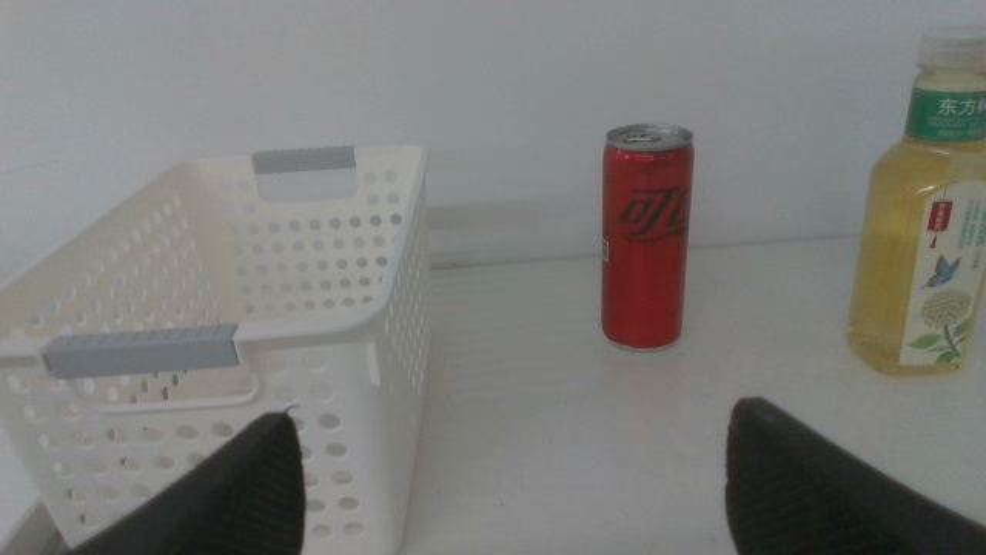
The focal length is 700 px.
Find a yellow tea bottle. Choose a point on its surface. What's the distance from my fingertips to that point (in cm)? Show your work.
Where the fingertips would meet: at (522, 448), depth ~ 11.9 cm
Yellow tea bottle: at (928, 236), depth ~ 39.3 cm
Ahead = object depth - fingertip depth = 39.3 - 11.9 = 27.4 cm
Right of the fingertips ~ 23.6 cm
Down from the fingertips ~ -5.4 cm
Distance = sqrt(ahead**2 + right**2 + down**2) = sqrt(27.4**2 + 23.6**2 + (-5.4)**2) = 36.6 cm
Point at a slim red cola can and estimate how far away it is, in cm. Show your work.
Pixel: (646, 238)
Edge pixels: (646, 349), (649, 124)
Apparent size = sqrt((649 - 646)**2 + (349 - 124)**2) = 225 px
Actual size ~ 15.3 cm
Distance = focal length * actual size / apparent size = 700 * 15.3 / 225 = 47.6 cm
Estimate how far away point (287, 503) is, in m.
0.108
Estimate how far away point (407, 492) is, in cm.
36.9
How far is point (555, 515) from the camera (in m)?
0.360
